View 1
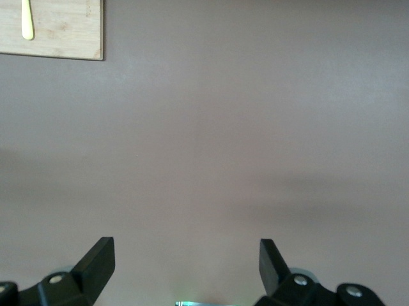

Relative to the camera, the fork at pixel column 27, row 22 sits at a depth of 54.6 cm.
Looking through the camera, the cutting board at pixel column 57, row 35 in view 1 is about 55.5 cm away.
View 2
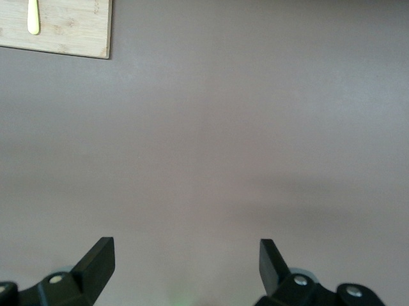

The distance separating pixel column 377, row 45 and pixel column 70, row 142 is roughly 74.5 cm.
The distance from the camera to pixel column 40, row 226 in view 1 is 65.5 cm.
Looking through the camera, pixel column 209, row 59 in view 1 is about 57.0 cm away.
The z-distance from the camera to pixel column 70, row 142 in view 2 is 60.1 cm.
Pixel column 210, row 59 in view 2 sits 55.9 cm from the camera.
